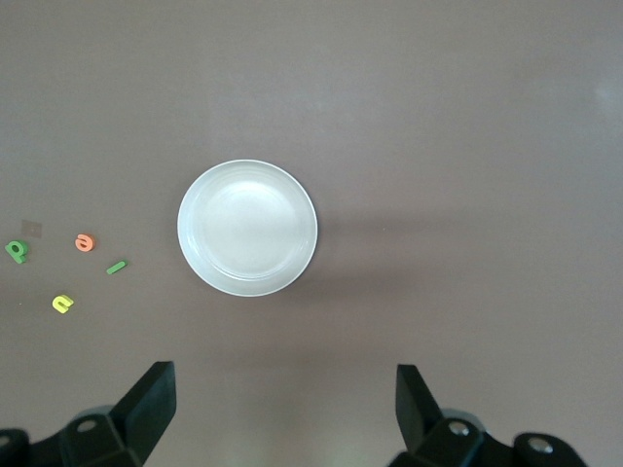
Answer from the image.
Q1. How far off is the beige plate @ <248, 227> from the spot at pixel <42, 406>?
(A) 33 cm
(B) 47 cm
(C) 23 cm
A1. (B)

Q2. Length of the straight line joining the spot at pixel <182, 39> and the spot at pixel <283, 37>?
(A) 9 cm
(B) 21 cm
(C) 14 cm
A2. (C)

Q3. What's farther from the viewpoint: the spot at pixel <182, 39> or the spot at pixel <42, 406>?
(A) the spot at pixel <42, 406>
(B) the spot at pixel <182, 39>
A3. (A)

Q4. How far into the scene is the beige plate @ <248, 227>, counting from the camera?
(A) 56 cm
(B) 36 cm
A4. (A)

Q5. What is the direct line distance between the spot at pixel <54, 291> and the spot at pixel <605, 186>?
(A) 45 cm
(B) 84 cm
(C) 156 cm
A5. (B)

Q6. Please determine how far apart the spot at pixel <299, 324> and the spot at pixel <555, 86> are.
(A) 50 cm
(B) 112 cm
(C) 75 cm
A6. (A)

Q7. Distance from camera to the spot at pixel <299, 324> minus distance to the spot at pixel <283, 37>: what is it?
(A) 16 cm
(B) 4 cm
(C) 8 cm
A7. (C)

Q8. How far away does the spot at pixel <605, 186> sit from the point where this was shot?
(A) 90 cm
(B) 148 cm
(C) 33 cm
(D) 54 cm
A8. (D)

